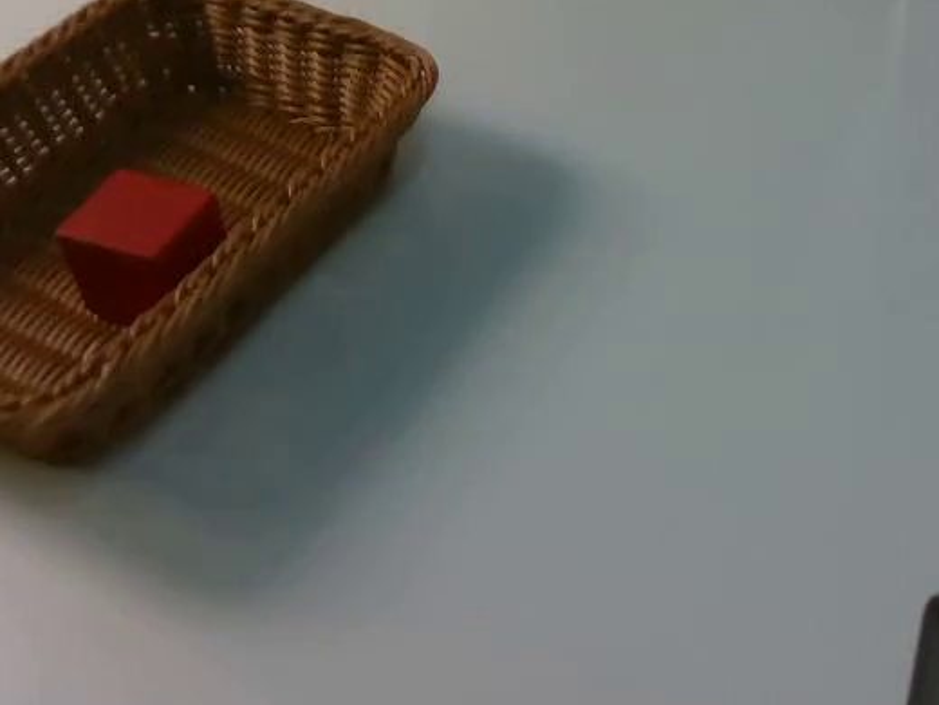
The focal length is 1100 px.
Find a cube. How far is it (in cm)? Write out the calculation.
Location: (138, 239)
Edge pixels: (80, 290), (192, 184)
Size in the image = sqrt((192 - 80)^2 + (290 - 184)^2) = 154 px
True size: about 7.1 cm
Distance = focal length * true size / size in the image = 1100 * 7.1 / 154 = 50.7 cm
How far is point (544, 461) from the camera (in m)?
0.485
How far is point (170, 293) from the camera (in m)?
0.465
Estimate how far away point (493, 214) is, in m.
0.593
